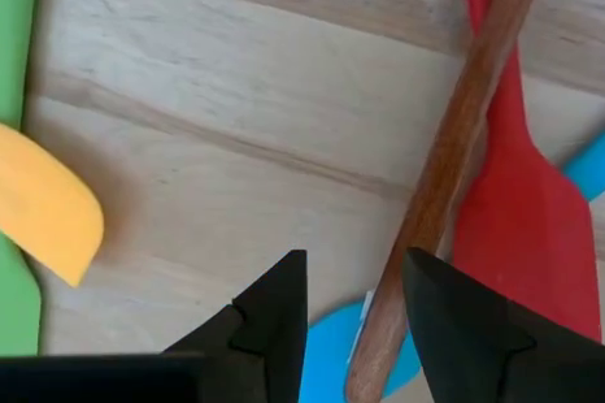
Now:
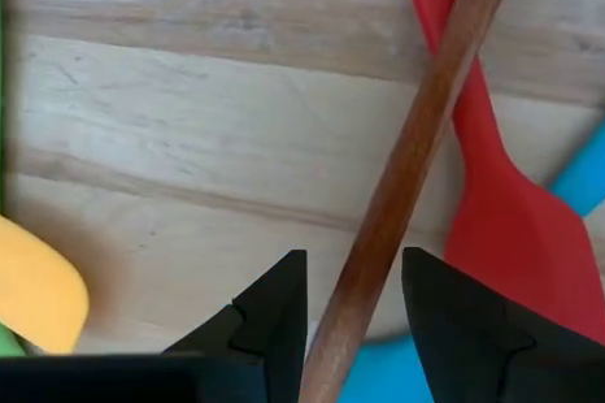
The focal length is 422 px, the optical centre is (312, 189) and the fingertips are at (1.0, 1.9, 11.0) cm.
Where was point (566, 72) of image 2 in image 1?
[597, 61]
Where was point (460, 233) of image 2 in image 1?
[474, 209]
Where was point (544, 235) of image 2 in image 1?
[554, 213]
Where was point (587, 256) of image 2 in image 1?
[588, 241]
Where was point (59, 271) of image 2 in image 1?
[77, 197]
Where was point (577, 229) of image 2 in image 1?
[582, 213]
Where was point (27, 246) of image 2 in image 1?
[47, 168]
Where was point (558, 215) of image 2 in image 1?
[568, 198]
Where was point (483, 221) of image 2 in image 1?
[500, 193]
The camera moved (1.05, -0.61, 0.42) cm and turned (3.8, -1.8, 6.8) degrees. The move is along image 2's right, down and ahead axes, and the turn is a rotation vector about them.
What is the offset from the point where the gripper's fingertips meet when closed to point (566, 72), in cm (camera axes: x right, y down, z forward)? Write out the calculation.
Match in image 1: (597, 61)
Lens distortion: small
Without the rotation = (597, 61) rotated by (-3.8, 1.8, -6.8) degrees = (595, 55)
Parallax in x = 595 − 566 = 29 px
Pixels from centre = 595 − 312 = 283 px
Depth = (focal length × move right − pixels from centre × move ahead) ÷ parallax = (422 × 1.05 − 283 × 0.42) ÷ 29 = (443.1 − 118.86) ÷ 29 = 324.24 ÷ 29 = 11.2 cm
Right of the camera = (x − centre x) × depth ÷ focal length = (566 − 312) × 11.2 ÷ 422 = 6.7 cm
Down from the camera = (y − centre y) × depth ÷ focal length = (72 − 189) × 11.2 ÷ 422 = -3.1 cm
Offset = (right, down, depth) − fingertips = (6.7, -3.1, 11.2) − (1.0, 1.9, 11.0) = (5.7, -5.0, 0.2) cm
Would closing now pinch that exact spot? no
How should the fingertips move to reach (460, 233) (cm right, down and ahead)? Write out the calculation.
Match in image 1: (474, 209)
Lens distortion: small
Without the rotation = (474, 209) rotated by (-3.8, 1.8, -6.8) degrees = (493, 217)
Parallax in x = 493 − 460 = 33 px
Pixels from centre = 493 − 312 = 181 px
Depth = (focal length × move right − pixels from centre × move ahead) ÷ parallax = (422 × 1.05 − 181 × 0.42) ÷ 33 = (443.1 − 76.02) ÷ 33 = 367.08 ÷ 33 = 11.1 cm
Right of the camera = (x − centre x) × depth ÷ focal length = (460 − 312) × 11.1 ÷ 422 = 3.9 cm
Down from the camera = (y − centre y) × depth ÷ focal length = (233 − 189) × 11.1 ÷ 422 = 1.2 cm
Offset = (right, down, depth) − fingertips = (3.9, 1.2, 11.1) − (1.0, 1.9, 11.0) = (2.9, -0.7, 0.1) cm
Would closing now pinch that exact spot? maybe
